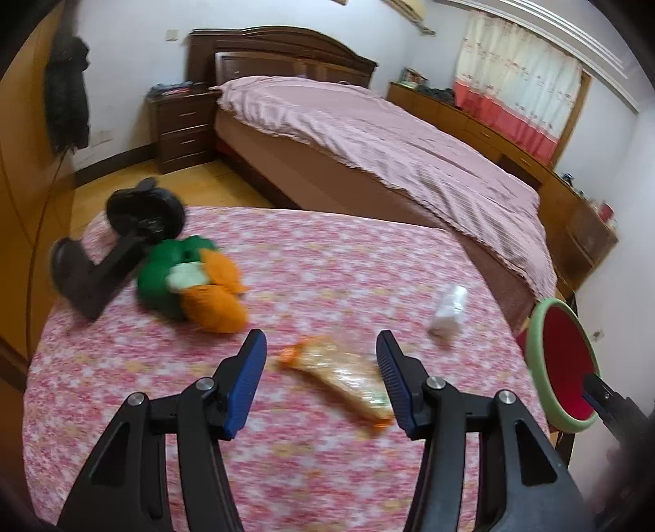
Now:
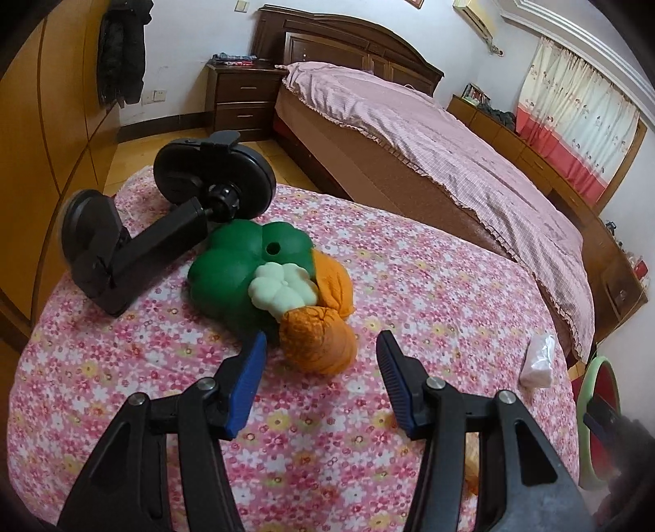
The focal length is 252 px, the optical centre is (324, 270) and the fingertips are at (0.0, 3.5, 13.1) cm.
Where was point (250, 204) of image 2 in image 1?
[172, 228]
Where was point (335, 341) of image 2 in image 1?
[218, 305]
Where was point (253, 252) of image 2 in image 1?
[173, 259]
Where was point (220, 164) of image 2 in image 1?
[145, 204]
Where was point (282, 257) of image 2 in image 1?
[192, 259]
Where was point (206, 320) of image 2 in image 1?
[152, 311]
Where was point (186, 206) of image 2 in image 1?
[127, 238]
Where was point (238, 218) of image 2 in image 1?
[166, 239]
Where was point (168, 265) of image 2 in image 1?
[123, 280]
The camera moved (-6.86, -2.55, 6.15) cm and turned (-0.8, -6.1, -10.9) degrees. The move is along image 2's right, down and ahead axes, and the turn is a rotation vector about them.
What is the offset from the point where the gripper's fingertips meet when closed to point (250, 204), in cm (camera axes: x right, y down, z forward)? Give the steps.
Same point in image 1: (172, 228)
Lens distortion: too large to triangulate
Estimated depth ≈ 17.5 cm
Right of the camera ≈ -5.4 cm
Down from the camera ≈ -4.9 cm
Offset = (right, down, depth) - fingertips = (-5.4, -4.9, 17.5) - (0.0, 3.5, 13.1) = (-5.4, -8.4, 4.4) cm
Would the fingertips close on that exact spot? no
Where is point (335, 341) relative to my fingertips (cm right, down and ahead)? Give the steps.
Same point in image 1: (218, 305)
Lens distortion: too large to triangulate
Estimated depth ≈ 12.0 cm
Right of the camera = (x - centre x) * depth / focal length = (335 - 324) * 12.0 / 252 = 0.5 cm
Down from the camera = (y - centre y) * depth / focal length = (341 - 270) * 12.0 / 252 = 3.4 cm
Offset = (right, down, depth) - fingertips = (0.5, 3.4, 12.0) - (0.0, 3.5, 13.1) = (0.5, -0.1, -1.1) cm
Would the fingertips close on that exact spot? yes
